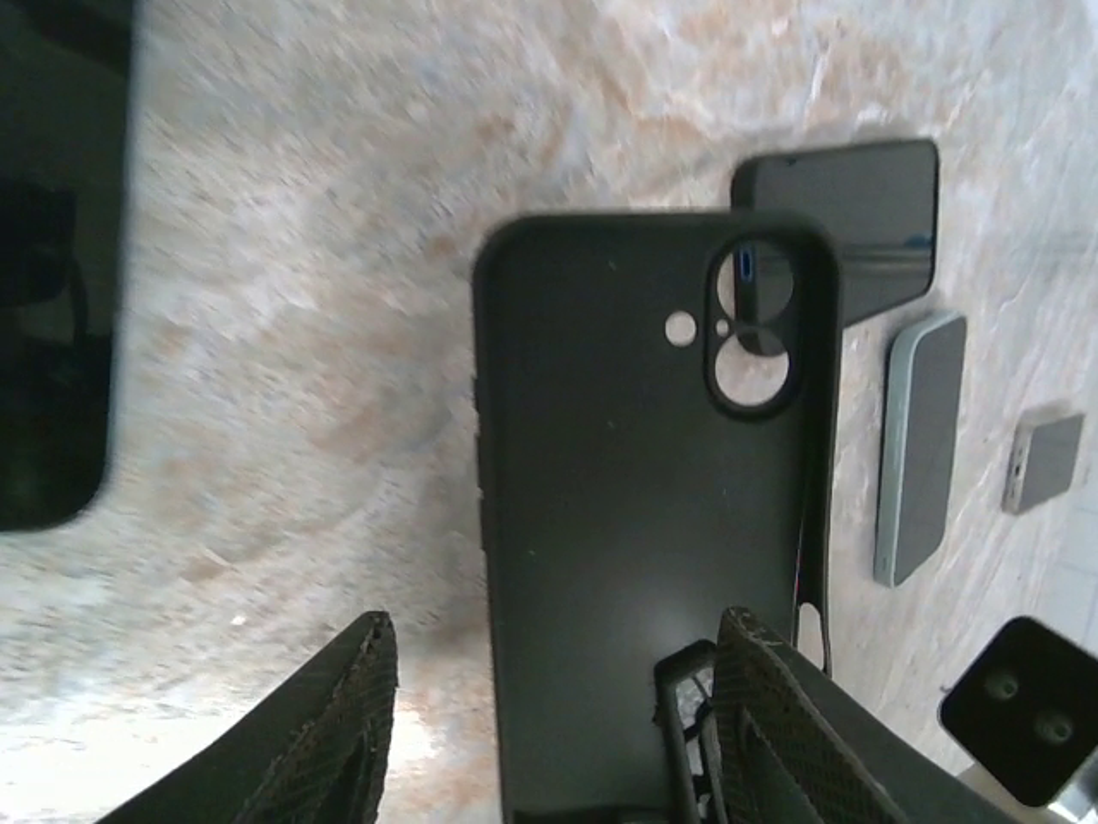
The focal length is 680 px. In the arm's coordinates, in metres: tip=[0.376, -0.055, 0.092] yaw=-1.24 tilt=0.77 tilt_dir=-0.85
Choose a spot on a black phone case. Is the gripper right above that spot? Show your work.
Black phone case: pixel (649, 505)
Where the gripper would land: (314, 501)
Error right in the image: about 0.051 m
Error up in the image: about 0.001 m
Image right, in the arm's axes = (cos(yaw), sin(yaw)) = (cos(-1.24), sin(-1.24)) = (0.325, -0.946)
Image up, in the arm's axes = (-sin(yaw), cos(yaw)) = (0.946, 0.325)
Move = error right * image right + error up * image up = 0.051 * (0.325, -0.946) + 0.001 * (0.946, 0.325) = (0.018, -0.048) m
Target = tip + move = (0.376, -0.055) + (0.018, -0.048) = (0.394, -0.103) m
Distance to move = sqrt(0.018^2 + (-0.048)^2) = 0.051 m
Lined up (within 0.02 m)? 0.051 >= 0.02, so no
